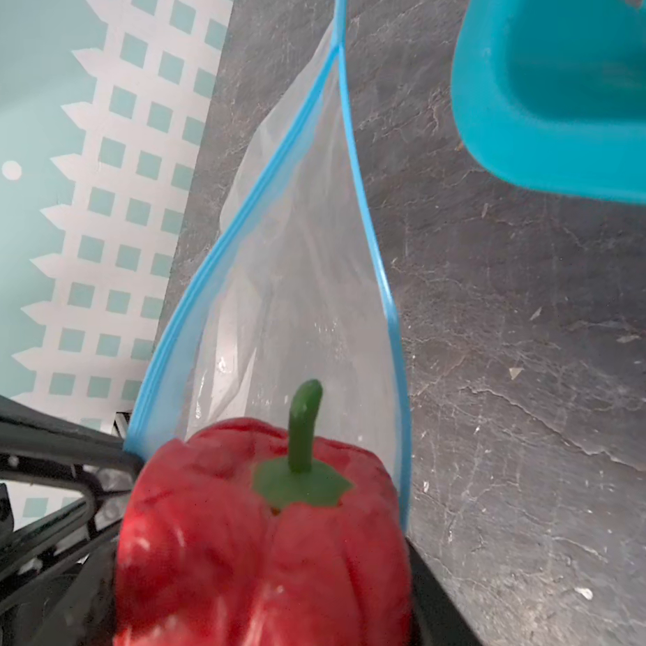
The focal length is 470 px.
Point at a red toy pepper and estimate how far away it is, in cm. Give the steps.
Pixel: (265, 601)
Opposite edges: (118, 561), (407, 561)
Size in pixels = 407 - 118 = 289 px
Actual size ≈ 4.8 cm
Depth = focal length · actual size / size in pixels = 470 · 4.8 / 289 = 7.8 cm
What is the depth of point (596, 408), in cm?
17.1
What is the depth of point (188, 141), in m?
0.647
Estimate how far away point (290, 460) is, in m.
0.091
